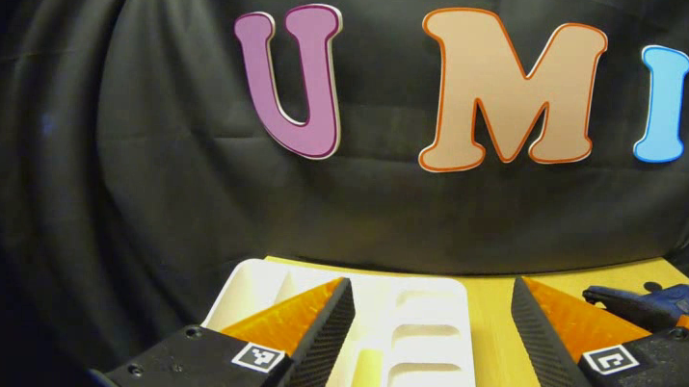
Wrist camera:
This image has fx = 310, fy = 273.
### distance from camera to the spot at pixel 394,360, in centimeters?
32.0 centimeters

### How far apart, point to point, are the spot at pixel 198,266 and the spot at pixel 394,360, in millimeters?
582 millimeters

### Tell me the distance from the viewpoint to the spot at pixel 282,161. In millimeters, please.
613 millimeters

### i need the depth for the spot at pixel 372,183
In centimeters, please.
58.8 centimeters

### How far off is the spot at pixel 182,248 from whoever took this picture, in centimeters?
67.1 centimeters

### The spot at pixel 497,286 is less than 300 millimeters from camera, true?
no

